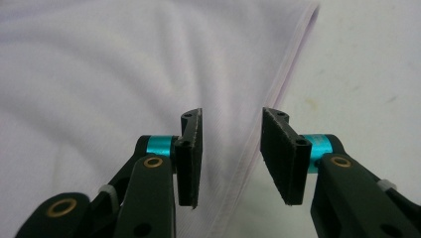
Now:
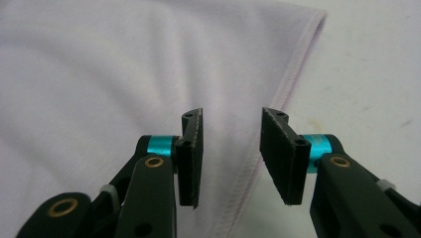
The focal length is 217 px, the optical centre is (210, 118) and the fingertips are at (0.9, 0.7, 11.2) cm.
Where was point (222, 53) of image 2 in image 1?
[225, 42]
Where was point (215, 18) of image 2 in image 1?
[218, 11]
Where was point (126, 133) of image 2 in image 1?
[141, 115]
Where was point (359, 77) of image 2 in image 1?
[350, 61]
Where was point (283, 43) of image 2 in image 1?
[280, 32]
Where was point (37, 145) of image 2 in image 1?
[61, 126]
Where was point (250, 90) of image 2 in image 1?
[252, 75]
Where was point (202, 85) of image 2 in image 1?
[208, 71]
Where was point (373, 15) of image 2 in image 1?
[362, 6]
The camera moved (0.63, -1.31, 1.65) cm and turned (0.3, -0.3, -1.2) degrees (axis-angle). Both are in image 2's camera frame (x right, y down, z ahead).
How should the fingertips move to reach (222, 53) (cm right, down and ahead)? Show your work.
Match in image 1: (225, 42)
Lens distortion: small
With the camera's turn undone = (225, 42) rotated by (-0.3, 0.3, 1.2) degrees = (228, 44)
Disparity in y = 44 - 53 = -9 px, too small to triangulate
Depth ≈ 17.9 cm
Right of the camera = (x - centre x) × depth / focal length = (222 - 210) × 17.9 / 217 = 1.0 cm
Down from the camera = (y - centre y) × depth / focal length = (53 - 118) × 17.9 / 217 = -5.4 cm
From the fingertips = (right, down, depth) - fingertips = (1.0, -5.4, 17.9) - (0.9, 0.7, 11.2) = (0.1, -6.1, 6.7) cm
Would the fingertips close on that exact spot? no
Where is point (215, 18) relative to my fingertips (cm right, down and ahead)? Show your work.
Match in image 1: (218, 11)
Lens distortion: small
With the camera's turn undone = (218, 11) rotated by (-0.3, 0.3, 1.2) degrees = (221, 13)
Disparity in x = 221 - 215 = 6 px, too small to triangulate
Depth ≈ 20.7 cm
Right of the camera ≈ 0.5 cm
Down from the camera ≈ -9.7 cm
From the fingertips = (right, down, depth) - fingertips = (0.5, -9.7, 20.7) - (0.9, 0.7, 11.2) = (-0.4, -10.4, 9.5) cm
Would the fingertips close on that exact spot? no
